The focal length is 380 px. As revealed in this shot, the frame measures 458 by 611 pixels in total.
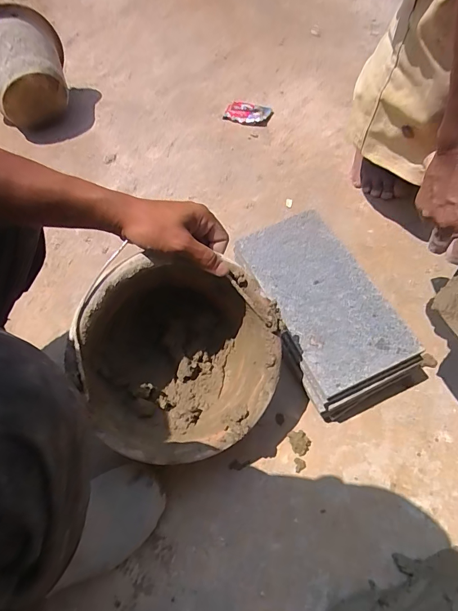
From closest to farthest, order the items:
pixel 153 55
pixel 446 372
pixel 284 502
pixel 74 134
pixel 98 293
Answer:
pixel 98 293 < pixel 284 502 < pixel 446 372 < pixel 74 134 < pixel 153 55

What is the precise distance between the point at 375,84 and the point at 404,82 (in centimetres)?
9.0

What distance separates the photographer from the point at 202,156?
91.2 centimetres

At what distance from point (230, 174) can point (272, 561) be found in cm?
74.7

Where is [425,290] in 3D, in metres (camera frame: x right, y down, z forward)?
(0.345, -0.025, 0.669)

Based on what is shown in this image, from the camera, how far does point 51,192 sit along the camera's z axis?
369 millimetres

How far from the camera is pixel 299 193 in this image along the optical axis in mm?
852

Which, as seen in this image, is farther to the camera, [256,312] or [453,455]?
[453,455]

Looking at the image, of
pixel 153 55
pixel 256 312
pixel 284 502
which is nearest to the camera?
pixel 256 312

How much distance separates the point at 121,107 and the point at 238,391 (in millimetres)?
914

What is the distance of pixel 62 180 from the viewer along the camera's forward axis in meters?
0.378

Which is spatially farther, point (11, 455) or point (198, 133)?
point (198, 133)

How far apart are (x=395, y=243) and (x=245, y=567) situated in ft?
1.973

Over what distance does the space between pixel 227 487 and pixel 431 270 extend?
1.686 ft

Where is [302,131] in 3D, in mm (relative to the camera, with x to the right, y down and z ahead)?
(181, -430, 950)

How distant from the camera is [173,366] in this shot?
537 millimetres

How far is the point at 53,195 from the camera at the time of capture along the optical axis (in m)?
0.372

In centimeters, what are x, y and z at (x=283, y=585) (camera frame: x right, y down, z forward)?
(6.8, 34.9, 46.4)

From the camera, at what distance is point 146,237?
0.394 meters

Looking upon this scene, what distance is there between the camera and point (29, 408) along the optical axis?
0.186m

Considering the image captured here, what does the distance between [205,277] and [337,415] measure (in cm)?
28.2

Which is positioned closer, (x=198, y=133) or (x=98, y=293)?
(x=98, y=293)

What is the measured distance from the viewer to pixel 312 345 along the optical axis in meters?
0.536
